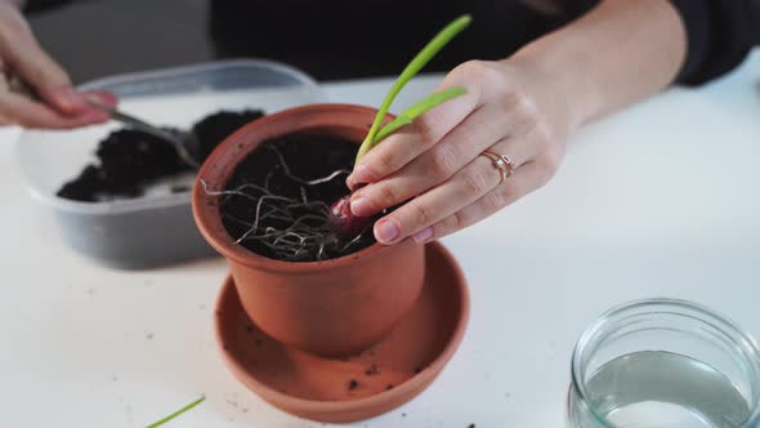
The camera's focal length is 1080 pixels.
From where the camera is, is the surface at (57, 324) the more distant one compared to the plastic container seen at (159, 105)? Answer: Nope
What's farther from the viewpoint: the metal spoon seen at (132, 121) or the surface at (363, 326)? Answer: The metal spoon seen at (132, 121)
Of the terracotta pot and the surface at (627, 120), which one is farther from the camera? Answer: The surface at (627, 120)
